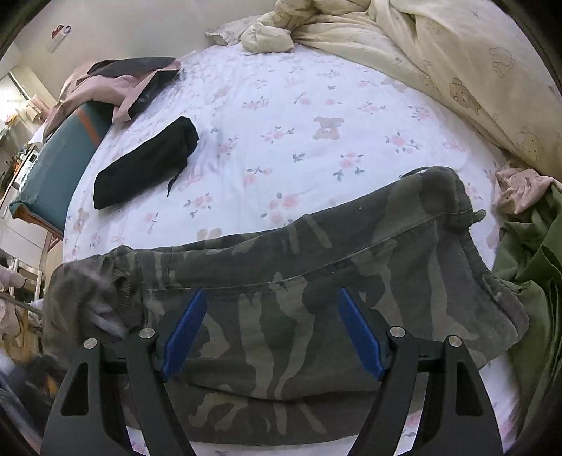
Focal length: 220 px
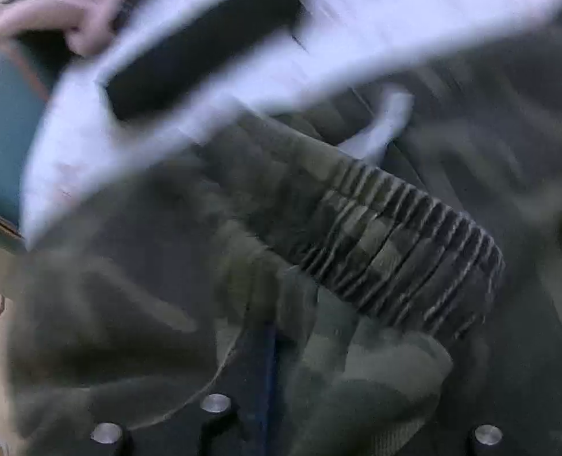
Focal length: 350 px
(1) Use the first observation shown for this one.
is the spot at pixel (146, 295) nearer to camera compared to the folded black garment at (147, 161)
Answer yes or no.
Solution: yes
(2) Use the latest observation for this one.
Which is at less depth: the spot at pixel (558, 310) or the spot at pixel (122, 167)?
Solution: the spot at pixel (558, 310)
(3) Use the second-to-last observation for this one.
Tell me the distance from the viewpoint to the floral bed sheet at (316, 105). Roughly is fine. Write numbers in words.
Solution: thirty-four centimetres
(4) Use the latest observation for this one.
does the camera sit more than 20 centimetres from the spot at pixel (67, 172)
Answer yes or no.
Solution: yes
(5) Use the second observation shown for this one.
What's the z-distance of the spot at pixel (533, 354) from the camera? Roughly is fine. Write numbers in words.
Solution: eleven centimetres
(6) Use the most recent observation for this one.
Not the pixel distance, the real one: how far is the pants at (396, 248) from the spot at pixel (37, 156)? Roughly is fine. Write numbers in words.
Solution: forty-nine centimetres
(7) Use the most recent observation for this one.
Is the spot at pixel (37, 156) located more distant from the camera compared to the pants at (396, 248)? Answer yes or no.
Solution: yes
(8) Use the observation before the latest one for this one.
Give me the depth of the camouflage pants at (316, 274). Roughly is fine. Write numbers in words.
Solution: twenty centimetres
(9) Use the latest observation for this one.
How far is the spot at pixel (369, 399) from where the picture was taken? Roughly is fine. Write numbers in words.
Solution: seven centimetres
